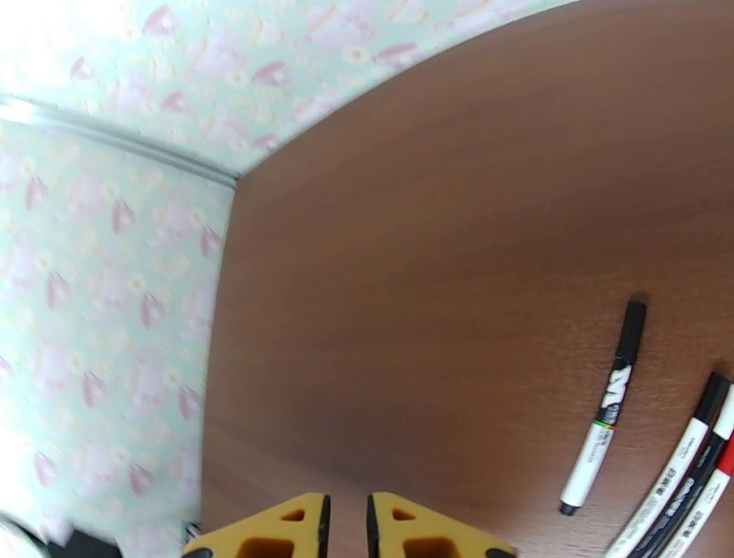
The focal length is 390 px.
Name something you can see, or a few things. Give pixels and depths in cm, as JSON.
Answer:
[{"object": "black cap", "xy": [630, 323], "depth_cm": 19.6}]

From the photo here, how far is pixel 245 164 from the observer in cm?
73.4

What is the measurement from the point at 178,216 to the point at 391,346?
55.3cm

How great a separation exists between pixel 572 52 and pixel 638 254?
0.690 ft

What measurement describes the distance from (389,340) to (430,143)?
8.01 inches

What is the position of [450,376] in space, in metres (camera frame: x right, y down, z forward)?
(0.075, 0.055, 0.304)

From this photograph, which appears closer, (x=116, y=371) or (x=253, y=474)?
(x=253, y=474)

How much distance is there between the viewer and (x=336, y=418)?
1.274ft

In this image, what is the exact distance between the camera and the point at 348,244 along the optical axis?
428mm

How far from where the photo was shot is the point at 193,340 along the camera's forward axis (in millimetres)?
694

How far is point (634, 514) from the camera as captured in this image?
0.170m

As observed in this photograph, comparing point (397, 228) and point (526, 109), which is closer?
point (526, 109)

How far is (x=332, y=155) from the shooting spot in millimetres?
490

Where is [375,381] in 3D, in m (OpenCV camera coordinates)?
(0.017, 0.068, 0.359)

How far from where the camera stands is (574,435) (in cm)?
21.9

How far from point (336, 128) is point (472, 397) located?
405 mm

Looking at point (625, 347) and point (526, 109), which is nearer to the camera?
point (625, 347)

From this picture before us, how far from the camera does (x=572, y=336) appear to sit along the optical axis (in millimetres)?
237
